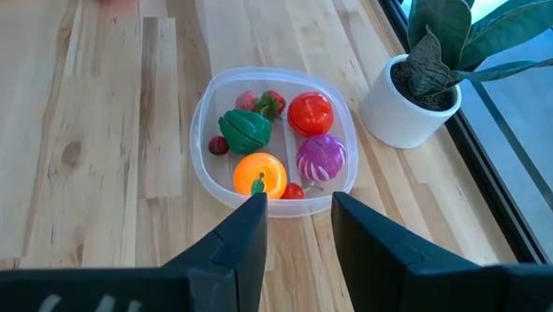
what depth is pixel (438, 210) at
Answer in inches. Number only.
14.4
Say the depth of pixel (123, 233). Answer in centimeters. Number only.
28.6
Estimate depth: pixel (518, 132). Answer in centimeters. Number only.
198.6
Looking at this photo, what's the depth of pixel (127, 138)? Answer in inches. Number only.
13.1
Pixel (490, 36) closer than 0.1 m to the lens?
No
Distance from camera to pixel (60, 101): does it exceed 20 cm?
Yes
